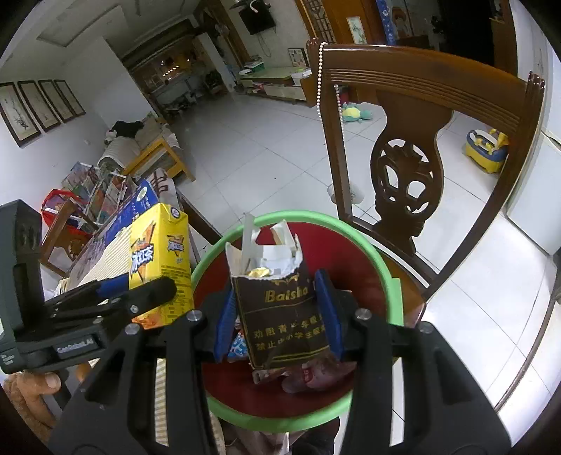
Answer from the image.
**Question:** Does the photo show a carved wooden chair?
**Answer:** yes

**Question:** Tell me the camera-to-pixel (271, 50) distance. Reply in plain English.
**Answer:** Relative to the camera, pixel (271, 50) sits at a depth of 2.41 m.

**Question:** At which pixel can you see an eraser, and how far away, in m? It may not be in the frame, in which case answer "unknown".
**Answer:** unknown

